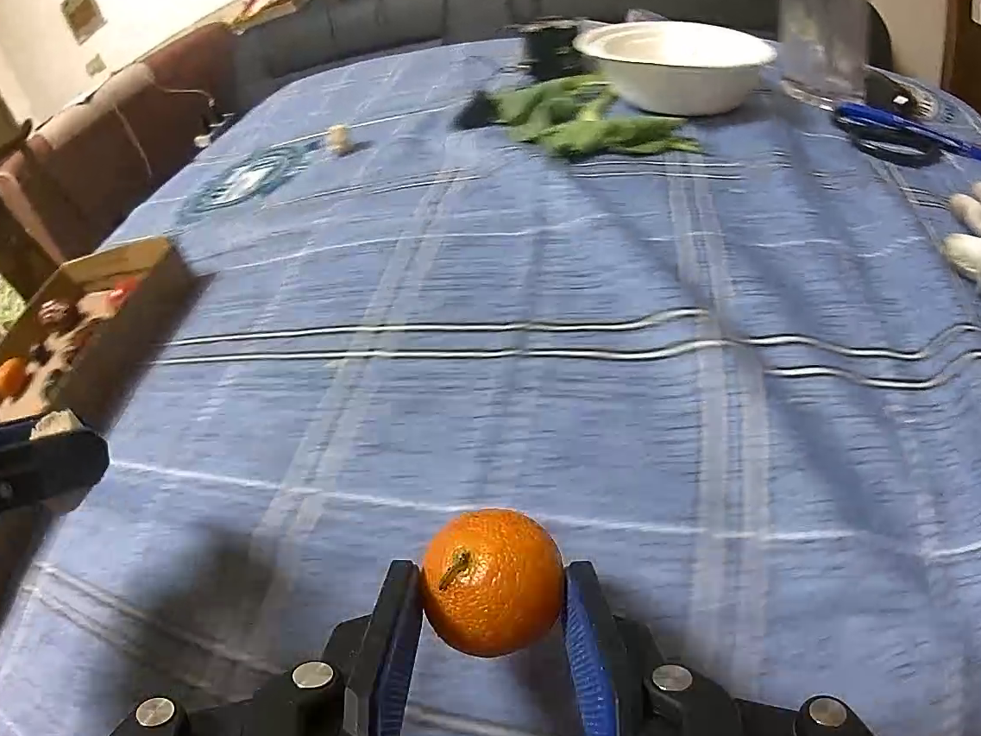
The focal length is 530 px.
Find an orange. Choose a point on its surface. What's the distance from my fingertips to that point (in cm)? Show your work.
Where the fingertips would meet: at (486, 585), depth ≈ 12.9 cm
Orange: at (489, 569), depth ≈ 10.7 cm
Forward = object depth - fingertip depth = 10.7 - 12.9 = -2.2 cm
Right of the fingertips ≈ 0.0 cm
Down from the fingertips ≈ -1.0 cm
Total distance = sqrt(forward^2 + right^2 + down^2) = sqrt((-2.2)^2 + 0.0^2 + (-1.0)^2) = 2.4 cm
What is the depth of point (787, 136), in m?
0.27
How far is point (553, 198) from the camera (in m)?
0.26
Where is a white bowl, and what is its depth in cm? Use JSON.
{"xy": [662, 66], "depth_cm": 26.2}
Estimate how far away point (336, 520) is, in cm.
18.2
